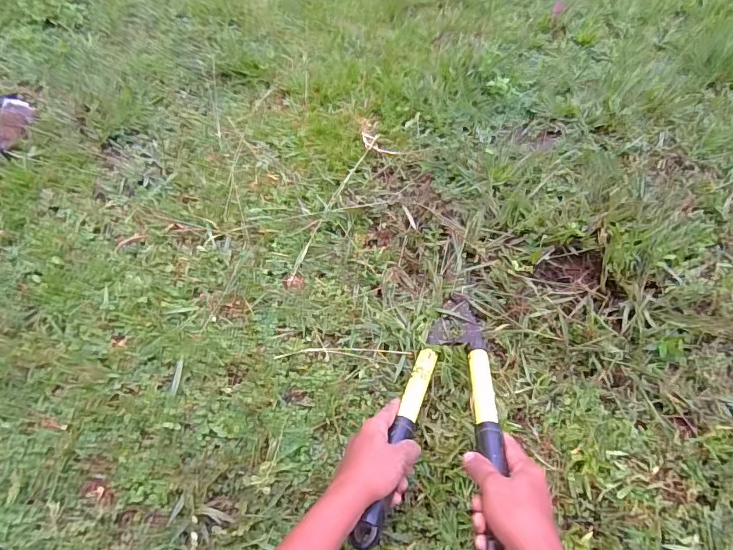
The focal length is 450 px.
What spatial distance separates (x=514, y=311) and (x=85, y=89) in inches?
37.15

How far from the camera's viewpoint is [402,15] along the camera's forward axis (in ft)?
3.741

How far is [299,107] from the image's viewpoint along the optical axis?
2.995 ft

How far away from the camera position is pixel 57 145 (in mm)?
840

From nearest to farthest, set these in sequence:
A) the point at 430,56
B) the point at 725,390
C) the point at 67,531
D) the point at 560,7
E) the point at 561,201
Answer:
1. the point at 67,531
2. the point at 725,390
3. the point at 561,201
4. the point at 430,56
5. the point at 560,7

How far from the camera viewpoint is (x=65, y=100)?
0.916 metres

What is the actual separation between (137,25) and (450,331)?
1077 millimetres

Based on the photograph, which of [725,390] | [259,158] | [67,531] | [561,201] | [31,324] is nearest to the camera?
[67,531]

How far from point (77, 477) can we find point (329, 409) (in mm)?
276

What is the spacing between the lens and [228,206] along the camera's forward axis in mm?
750

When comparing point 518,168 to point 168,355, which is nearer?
point 168,355

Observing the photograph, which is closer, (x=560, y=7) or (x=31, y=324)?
(x=31, y=324)

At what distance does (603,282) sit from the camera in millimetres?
629

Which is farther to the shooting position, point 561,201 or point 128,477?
point 561,201

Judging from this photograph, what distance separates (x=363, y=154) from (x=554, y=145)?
14.22 inches

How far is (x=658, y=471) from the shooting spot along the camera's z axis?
0.516 meters

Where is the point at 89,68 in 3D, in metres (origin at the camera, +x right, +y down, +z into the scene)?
(-0.591, -0.442, 0.992)

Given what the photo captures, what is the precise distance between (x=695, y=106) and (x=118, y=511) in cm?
114.8

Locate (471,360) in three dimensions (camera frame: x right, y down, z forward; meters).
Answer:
(0.133, 0.108, 0.561)

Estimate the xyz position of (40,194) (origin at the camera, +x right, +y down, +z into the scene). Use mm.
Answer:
(-528, -131, 759)

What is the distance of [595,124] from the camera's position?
2.759ft

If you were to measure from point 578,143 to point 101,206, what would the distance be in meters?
0.847

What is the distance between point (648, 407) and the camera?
557mm
